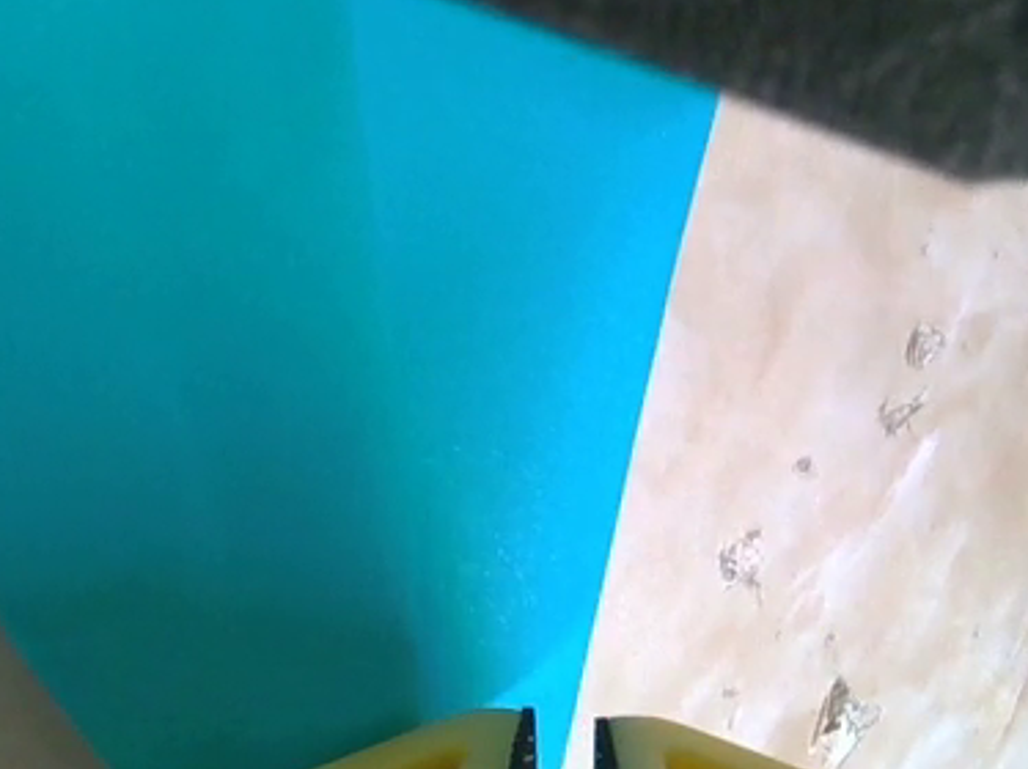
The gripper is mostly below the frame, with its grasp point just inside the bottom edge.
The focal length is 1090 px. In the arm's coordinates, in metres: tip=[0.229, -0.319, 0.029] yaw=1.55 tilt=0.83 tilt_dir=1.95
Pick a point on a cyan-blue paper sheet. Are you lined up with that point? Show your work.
Cyan-blue paper sheet: pixel (226, 265)
Going straight down, the gripper lands at: (466, 713)
Offset right in the image ≈ -0.022 m
Offset up in the image ≈ 0.044 m
Image right, in the arm's axes = (cos(yaw), sin(yaw)) = (cos(1.55), sin(1.55)) = (0.021, 1.000)
Image up, in the arm's axes = (-sin(yaw), cos(yaw)) = (-1.000, 0.021)
Move = offset right * image right + offset up * image up = -0.022 * (0.021, 1.000) + 0.044 * (-1.000, 0.021) = (-0.044, -0.021) m
New position = tip + move = (0.229, -0.319) + (-0.044, -0.021) = (0.185, -0.340) m
Length of the move = sqrt((-0.044)^2 + (-0.021)^2) = 0.049 m
Lined up (within 0.02 m)? 0.049 >= 0.02, so no
